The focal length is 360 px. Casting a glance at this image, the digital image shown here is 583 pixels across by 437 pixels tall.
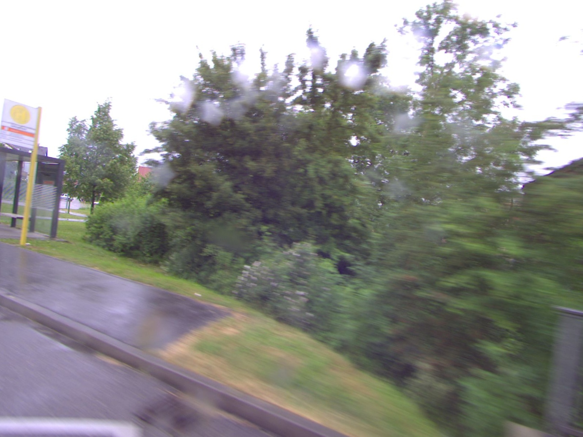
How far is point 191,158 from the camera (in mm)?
9427

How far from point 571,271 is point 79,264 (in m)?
8.26

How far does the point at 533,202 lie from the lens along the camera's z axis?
3496 mm

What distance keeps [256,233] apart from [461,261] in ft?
19.5

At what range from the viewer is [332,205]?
1185cm

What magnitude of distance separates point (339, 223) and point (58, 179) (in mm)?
9360

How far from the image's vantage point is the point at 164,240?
41.5 ft

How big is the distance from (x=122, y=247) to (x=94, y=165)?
991cm

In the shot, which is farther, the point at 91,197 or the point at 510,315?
the point at 91,197

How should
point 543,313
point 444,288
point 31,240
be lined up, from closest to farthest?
point 543,313 → point 444,288 → point 31,240

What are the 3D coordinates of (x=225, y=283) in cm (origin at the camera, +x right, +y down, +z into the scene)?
(-155, 146, 834)

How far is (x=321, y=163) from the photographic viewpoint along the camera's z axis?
10600mm

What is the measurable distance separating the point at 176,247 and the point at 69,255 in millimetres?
4148

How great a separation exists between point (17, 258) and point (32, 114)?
3.73 m

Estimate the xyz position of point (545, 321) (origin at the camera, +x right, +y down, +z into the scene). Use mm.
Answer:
(2349, 922, 3333)

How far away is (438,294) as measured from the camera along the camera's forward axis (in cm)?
421

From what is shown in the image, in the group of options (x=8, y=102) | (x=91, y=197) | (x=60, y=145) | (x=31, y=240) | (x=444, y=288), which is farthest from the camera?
(x=91, y=197)

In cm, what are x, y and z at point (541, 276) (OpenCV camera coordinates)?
(266, 60, 384)

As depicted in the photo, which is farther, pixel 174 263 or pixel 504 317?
pixel 174 263

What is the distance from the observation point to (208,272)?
10051 mm

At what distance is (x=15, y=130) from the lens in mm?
8717

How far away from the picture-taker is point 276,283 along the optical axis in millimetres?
6828
